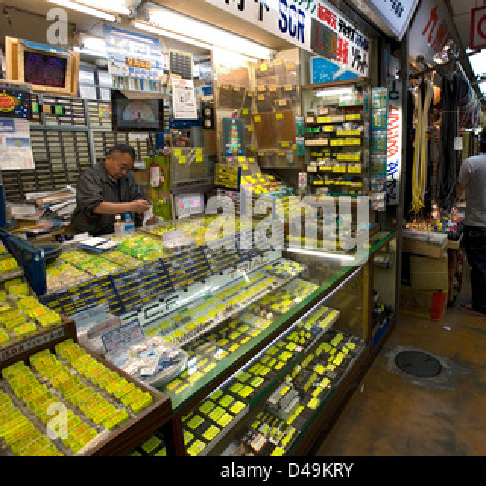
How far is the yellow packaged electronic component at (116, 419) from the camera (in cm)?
103.0
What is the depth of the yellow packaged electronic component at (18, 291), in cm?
142.3
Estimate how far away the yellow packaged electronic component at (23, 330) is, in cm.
120.9
